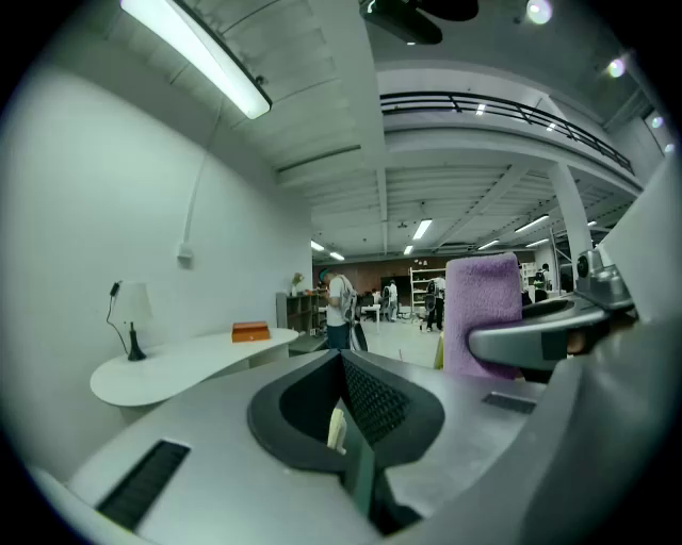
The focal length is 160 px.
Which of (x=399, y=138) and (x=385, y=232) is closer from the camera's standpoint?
(x=399, y=138)

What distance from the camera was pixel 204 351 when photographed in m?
0.656

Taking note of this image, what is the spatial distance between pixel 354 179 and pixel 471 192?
206.8cm

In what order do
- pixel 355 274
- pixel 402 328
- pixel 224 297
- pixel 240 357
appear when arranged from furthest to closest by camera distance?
pixel 355 274 > pixel 402 328 > pixel 224 297 > pixel 240 357

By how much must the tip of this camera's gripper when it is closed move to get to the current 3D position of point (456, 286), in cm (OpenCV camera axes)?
(9.6, -4.1, 1.4)

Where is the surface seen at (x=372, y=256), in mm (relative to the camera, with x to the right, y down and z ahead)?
(1114, -564, 5315)

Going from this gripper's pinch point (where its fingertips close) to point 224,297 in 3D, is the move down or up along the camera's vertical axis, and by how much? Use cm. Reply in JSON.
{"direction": "down", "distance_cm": 14.1}

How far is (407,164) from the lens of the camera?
1448 mm

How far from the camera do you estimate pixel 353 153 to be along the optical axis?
4.990 feet

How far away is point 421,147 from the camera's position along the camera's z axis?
120.0 centimetres

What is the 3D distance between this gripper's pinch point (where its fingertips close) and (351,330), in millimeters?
1968

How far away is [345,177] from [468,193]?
2156 mm

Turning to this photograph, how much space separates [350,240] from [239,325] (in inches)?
159.25

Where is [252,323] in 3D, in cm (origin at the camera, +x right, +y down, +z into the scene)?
(-65.0, 37.7, 109.1)

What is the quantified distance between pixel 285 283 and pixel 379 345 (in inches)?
94.47

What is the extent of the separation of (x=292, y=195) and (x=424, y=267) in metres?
4.676

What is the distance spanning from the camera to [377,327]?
4.120 m

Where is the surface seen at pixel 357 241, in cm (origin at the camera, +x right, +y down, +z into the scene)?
(55.1, -95.5, 476.4)

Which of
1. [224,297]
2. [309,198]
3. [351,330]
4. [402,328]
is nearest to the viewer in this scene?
[224,297]

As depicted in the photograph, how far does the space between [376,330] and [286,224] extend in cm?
353.9

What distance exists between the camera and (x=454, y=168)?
1.692 meters

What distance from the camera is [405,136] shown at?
123.6 centimetres

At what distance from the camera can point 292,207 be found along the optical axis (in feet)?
6.938

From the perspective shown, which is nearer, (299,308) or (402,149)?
(402,149)

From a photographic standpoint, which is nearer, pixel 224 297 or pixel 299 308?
pixel 224 297

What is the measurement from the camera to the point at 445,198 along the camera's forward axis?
2.424 m

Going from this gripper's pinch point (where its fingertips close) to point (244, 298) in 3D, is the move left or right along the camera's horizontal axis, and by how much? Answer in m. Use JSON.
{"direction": "left", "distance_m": 0.842}
